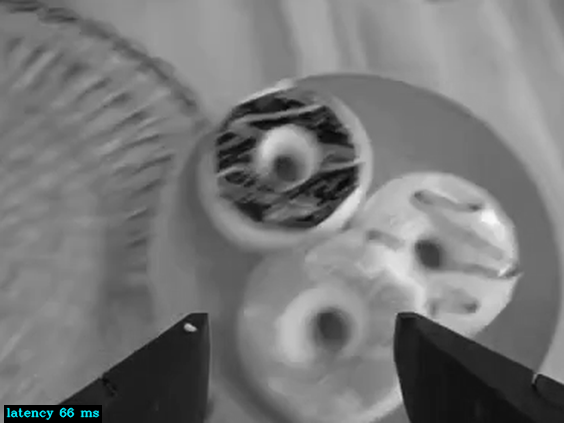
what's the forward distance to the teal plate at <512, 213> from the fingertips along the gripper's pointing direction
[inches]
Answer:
6.0
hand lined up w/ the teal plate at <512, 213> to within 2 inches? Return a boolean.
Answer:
False
